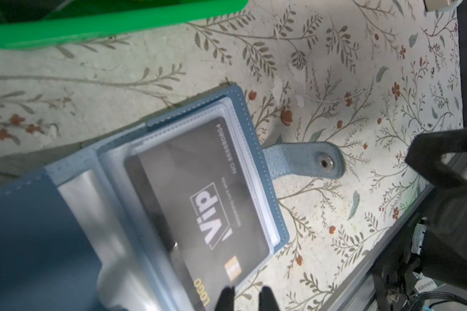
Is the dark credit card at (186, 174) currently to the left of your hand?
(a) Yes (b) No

(a) Yes

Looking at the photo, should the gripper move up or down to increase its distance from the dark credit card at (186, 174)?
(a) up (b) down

(b) down

